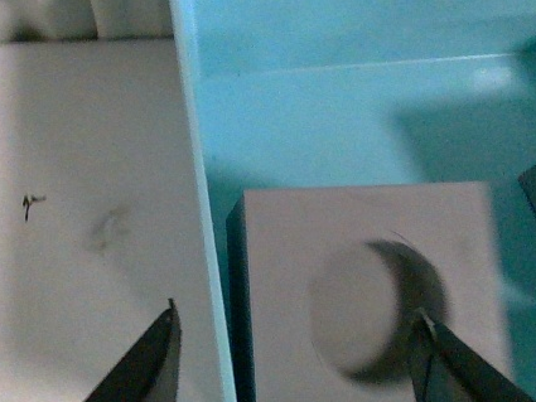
Robot, is the blue box at (395, 49) under 0.6 m from your finger tips? Write 1 for yes and 0 for no. Answer: 1
